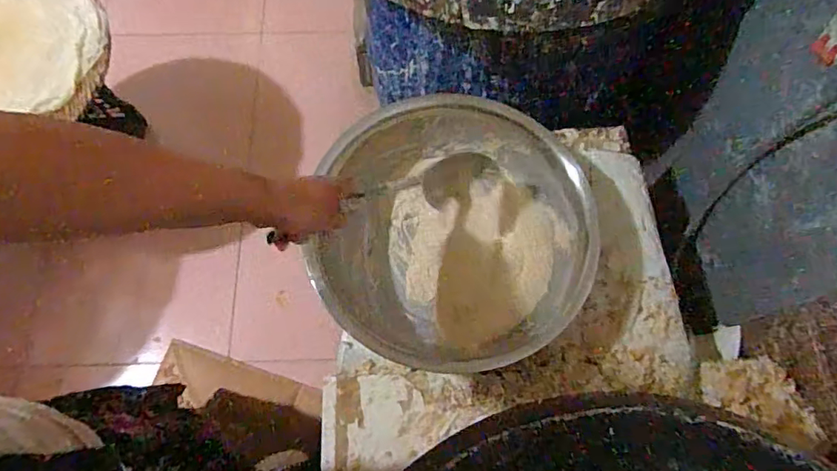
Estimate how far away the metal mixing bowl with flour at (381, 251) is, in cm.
70.9
